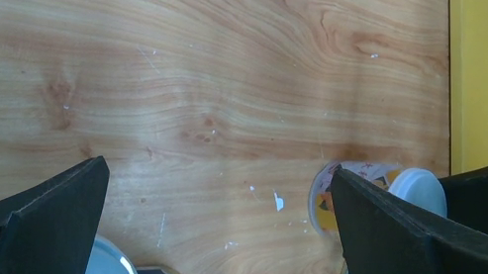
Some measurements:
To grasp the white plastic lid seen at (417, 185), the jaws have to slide right.
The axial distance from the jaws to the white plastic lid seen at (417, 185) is 53 mm.
